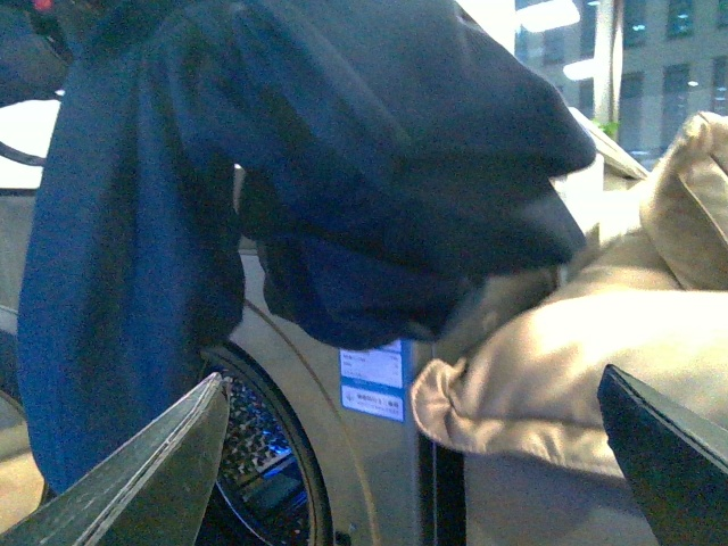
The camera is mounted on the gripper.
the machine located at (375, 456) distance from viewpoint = 40 cm
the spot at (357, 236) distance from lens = 22 cm
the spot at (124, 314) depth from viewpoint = 20 cm
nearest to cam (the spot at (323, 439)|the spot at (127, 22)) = The spot at (127, 22)
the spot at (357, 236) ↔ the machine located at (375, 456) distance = 25 cm
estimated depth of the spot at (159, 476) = 7 cm
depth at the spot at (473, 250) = 19 cm
